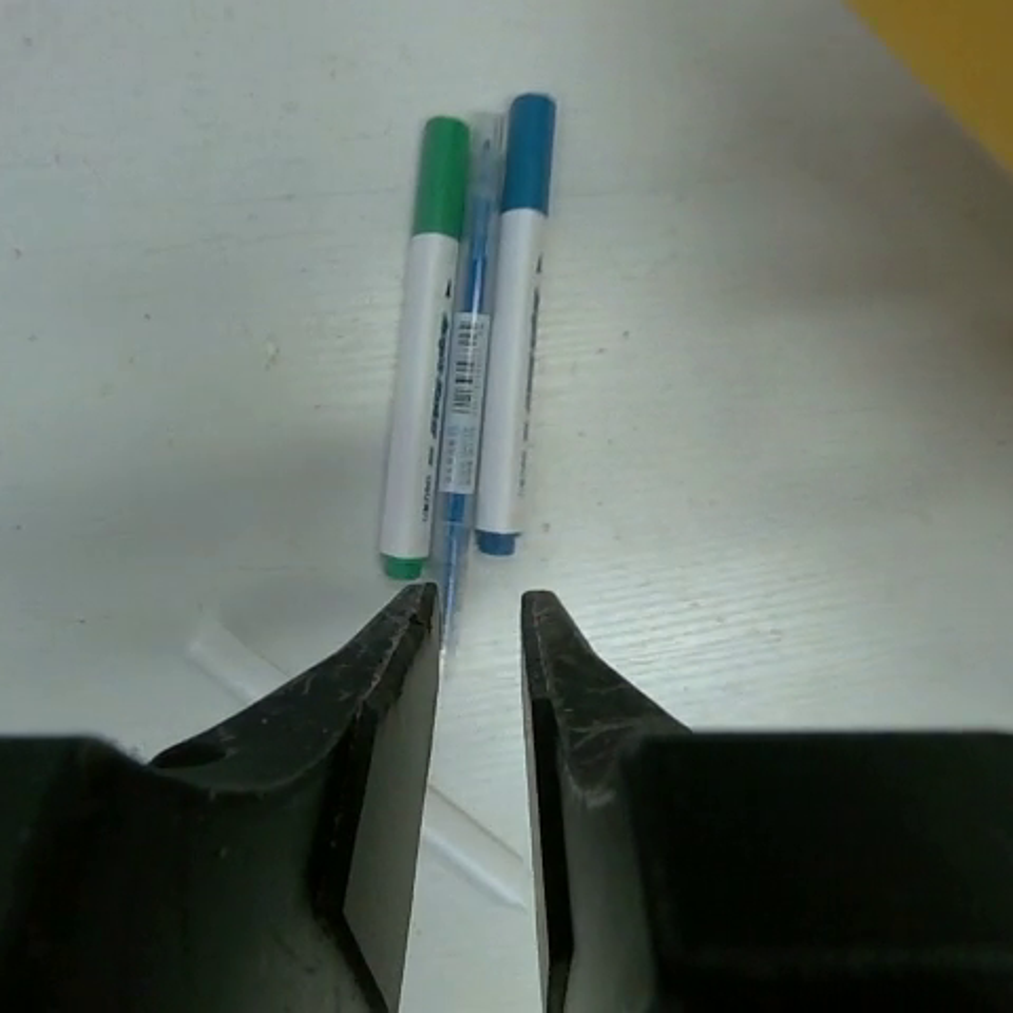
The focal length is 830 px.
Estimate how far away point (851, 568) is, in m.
0.253
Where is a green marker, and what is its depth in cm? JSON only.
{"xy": [442, 190], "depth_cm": 21.9}
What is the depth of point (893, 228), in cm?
24.1
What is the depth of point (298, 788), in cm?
5.8
